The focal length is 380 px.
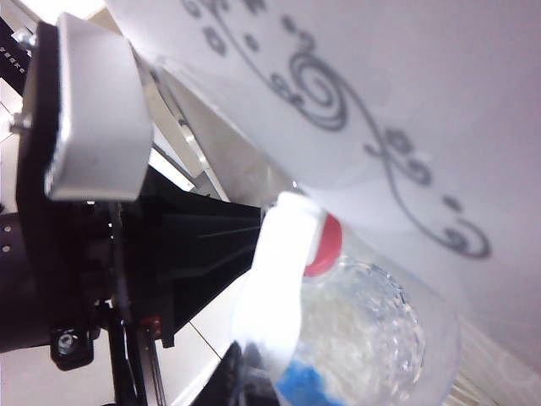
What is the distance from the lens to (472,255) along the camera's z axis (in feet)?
0.184

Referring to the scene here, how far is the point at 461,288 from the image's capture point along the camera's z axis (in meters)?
0.066

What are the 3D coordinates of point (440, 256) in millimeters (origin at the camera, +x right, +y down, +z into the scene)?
(27, 9, 63)

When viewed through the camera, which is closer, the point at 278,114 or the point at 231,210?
the point at 278,114

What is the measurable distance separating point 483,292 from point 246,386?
5.0cm

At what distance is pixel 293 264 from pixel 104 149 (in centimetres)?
5.8

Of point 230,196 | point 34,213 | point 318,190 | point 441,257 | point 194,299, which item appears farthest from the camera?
point 230,196

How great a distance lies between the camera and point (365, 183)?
6.5cm

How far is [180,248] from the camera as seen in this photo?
16.0 cm

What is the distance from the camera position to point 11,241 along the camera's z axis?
0.146m

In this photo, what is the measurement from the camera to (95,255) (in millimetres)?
147

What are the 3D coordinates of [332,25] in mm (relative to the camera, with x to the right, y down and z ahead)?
(7, -20, 45)

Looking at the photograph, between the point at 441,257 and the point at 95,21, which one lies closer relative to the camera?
the point at 441,257

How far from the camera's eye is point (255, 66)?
0.066 meters

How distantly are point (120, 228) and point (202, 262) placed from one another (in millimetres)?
36

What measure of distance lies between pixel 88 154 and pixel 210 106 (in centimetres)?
3.3

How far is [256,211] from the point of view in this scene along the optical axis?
189 mm
